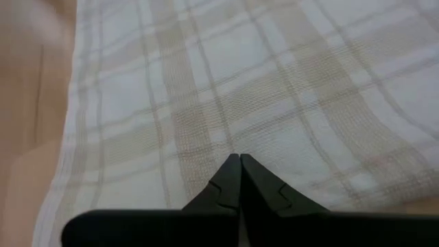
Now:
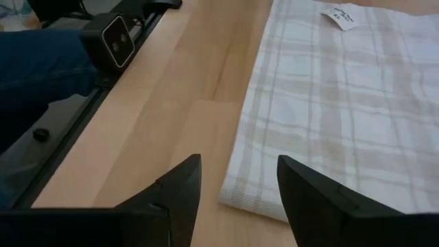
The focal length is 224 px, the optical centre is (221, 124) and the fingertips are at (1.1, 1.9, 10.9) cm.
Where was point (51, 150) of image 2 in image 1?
out of view
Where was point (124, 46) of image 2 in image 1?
out of view
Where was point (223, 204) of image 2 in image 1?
out of view
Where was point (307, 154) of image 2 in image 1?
[158, 147]
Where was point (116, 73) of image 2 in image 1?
out of view
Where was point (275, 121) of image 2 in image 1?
[110, 122]
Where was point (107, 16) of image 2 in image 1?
out of view
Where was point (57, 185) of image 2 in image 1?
out of view
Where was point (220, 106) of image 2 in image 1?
[44, 150]
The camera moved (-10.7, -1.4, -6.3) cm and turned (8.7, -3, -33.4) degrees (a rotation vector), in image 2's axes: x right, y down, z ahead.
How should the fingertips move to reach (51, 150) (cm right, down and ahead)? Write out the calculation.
Match in image 1: out of view, so can't triangulate
Depth ~ 19.3 cm
Right of the camera ~ -14.9 cm
Down from the camera ~ 2.2 cm
Offset = (right, down, depth) - fingertips = (-14.9, 2.2, 19.3) - (1.1, 1.9, 10.9) = (-16.0, 0.3, 8.4) cm
Is that point where the fingertips would close? no
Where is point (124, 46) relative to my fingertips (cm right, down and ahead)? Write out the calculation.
Match in image 1: out of view, so can't triangulate
Depth ~ 24.8 cm
Right of the camera = (x - centre x) * depth / focal length = (124 - 221) * 24.8 / 224 = -10.7 cm
Down from the camera = (y - centre y) * depth / focal length = (46 - 124) * 24.8 / 224 = -8.6 cm
Offset = (right, down, depth) - fingertips = (-10.7, -8.6, 24.8) - (1.1, 1.9, 10.9) = (-11.8, -10.5, 13.9) cm
Is that point where the fingertips would close? no
